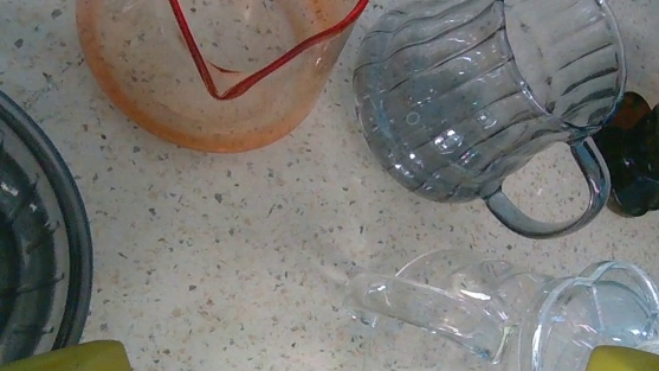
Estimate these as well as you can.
A vertical partition drawn in the image halfway between the pitcher at <497, 70> and the orange cup-like dripper at <215, 19> splits the picture in two. Which part holds the orange cup-like dripper at <215, 19>: right or left?
left
Suppose the robot wants the orange cup-like dripper at <215, 19> dead centre in its view. Should it rotate the camera right or left?
left
If a hook dragged the pitcher at <497, 70> horizontally until it reached the nearer side edge of the picture, would it move right or left?
right
